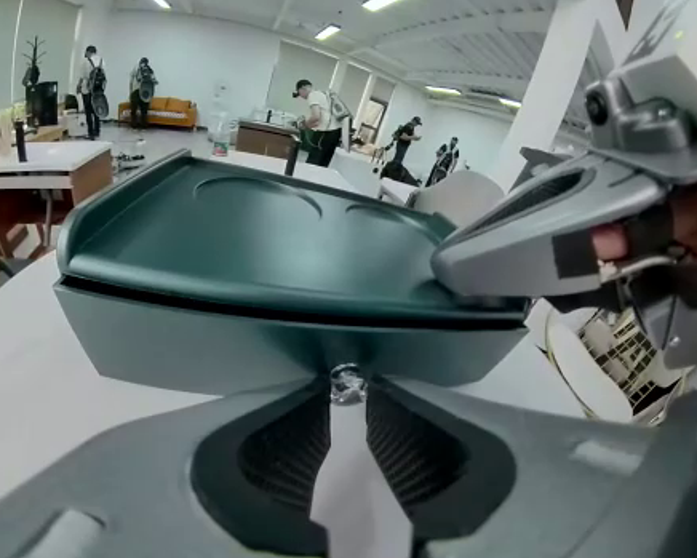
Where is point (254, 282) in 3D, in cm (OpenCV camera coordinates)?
(-3.9, 0.2, 9.8)

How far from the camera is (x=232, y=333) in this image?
0.10 m

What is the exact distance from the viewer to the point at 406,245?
163 mm

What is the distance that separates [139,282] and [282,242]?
0.216 feet

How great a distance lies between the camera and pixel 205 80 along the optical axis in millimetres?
3909

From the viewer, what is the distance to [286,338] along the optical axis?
0.10 meters

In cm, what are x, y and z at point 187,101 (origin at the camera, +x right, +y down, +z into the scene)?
(-359.7, -386.2, 393.8)

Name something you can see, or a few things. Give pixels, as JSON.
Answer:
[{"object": "small shiny metal knob", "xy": [347, 379]}]

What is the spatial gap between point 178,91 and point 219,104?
1023mm

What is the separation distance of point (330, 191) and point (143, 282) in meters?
0.16

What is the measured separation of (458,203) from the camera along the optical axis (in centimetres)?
98.6

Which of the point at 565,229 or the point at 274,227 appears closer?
the point at 565,229

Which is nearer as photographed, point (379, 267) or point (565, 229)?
point (565, 229)

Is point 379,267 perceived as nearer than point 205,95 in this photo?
Yes

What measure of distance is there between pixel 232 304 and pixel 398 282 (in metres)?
0.08

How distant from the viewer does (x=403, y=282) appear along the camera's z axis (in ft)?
0.40

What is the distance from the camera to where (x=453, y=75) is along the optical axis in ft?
12.60

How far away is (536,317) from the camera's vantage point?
95.5cm
